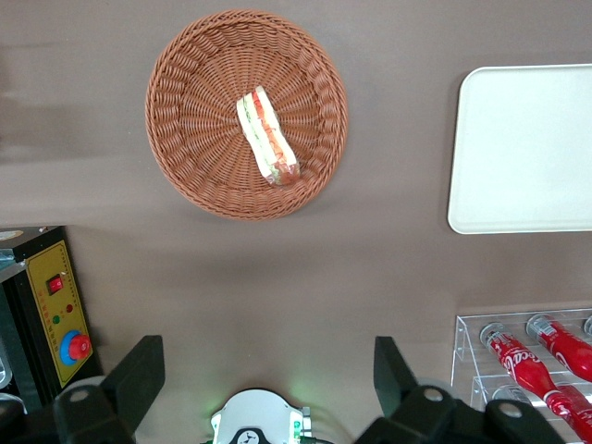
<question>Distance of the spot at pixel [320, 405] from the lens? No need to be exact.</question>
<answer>I'd say 737 mm.</answer>
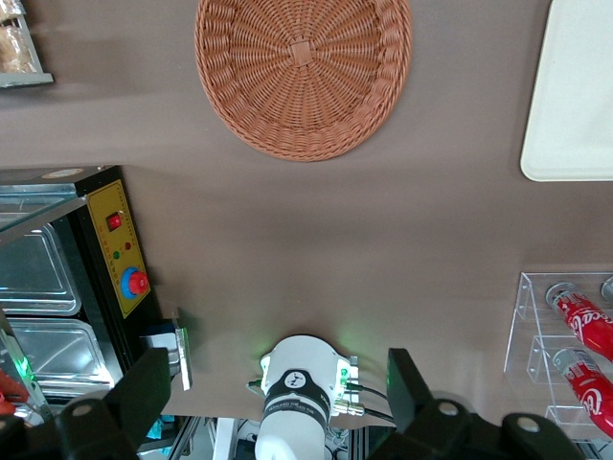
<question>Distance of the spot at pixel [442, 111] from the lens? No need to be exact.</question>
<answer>I'd say 551 mm.</answer>
